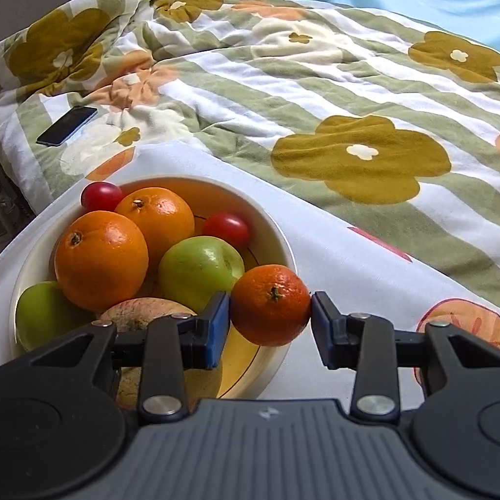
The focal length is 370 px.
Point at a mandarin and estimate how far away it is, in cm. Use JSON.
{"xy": [270, 304], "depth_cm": 13.5}
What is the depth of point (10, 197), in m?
1.07
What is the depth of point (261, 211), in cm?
24.8
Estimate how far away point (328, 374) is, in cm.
20.7
